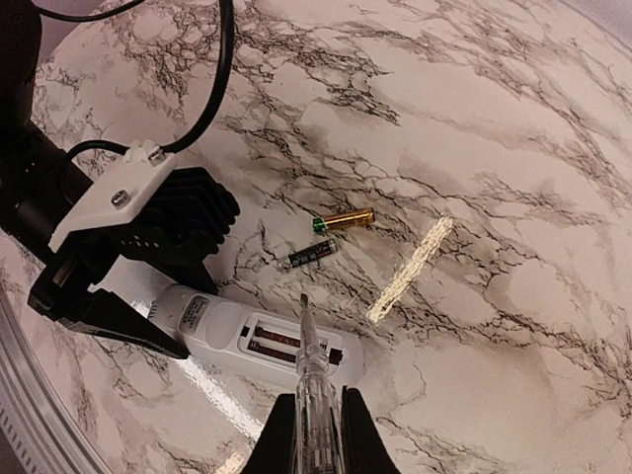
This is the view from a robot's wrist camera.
Query: What's the camera depth reading for the point at [415, 218], in centimetres?
Result: Around 23.4 cm
Query: Let me know the depth of the point at [411, 63]. Give it in centimetres.
Result: Around 27.3 cm
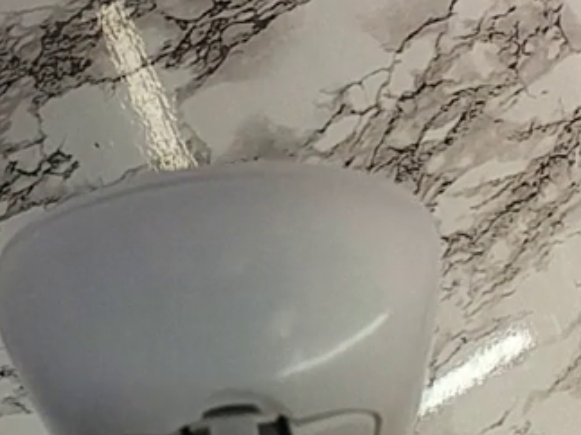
Query: What's the camera depth reading for the point at [502, 53], in centimetres?
Result: Around 27.7 cm
Query: Let me know the depth of the point at [0, 29]. Give it in centimetres.
Result: Around 22.3 cm
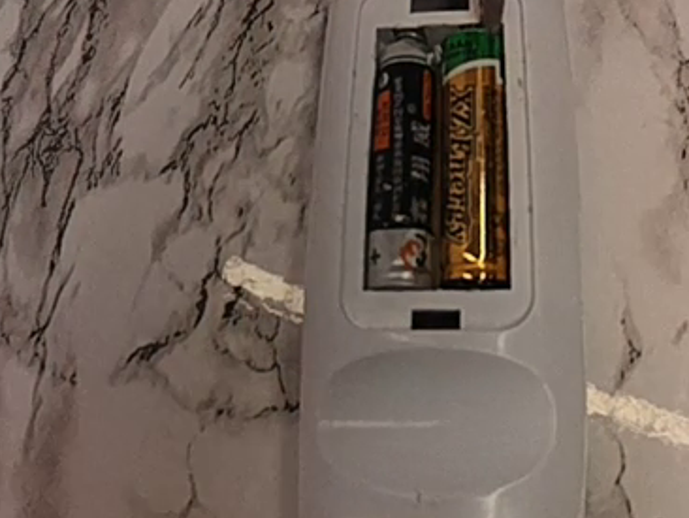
Query: What's the camera depth reading for the point at [181, 63], in centimetres?
Result: Around 13.7 cm
Query: Let me know the depth of the point at [230, 61]. Give it in centimetres.
Result: Around 13.3 cm
